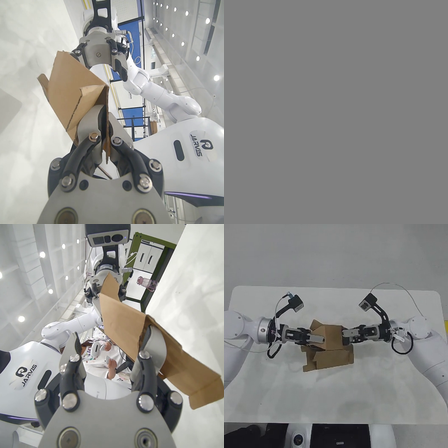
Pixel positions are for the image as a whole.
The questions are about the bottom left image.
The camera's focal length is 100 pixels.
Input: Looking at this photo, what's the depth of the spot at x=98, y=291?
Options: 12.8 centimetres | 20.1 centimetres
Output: 20.1 centimetres
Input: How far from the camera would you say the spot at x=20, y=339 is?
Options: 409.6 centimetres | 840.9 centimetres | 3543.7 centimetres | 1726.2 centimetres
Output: 409.6 centimetres
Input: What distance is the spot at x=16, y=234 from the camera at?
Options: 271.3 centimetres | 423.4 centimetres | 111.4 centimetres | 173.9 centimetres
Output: 271.3 centimetres
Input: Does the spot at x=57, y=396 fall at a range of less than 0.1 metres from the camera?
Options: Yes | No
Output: Yes
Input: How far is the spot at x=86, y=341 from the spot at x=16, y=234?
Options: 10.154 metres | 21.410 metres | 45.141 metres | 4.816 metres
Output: 4.816 metres
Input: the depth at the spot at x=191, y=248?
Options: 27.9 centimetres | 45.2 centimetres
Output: 27.9 centimetres
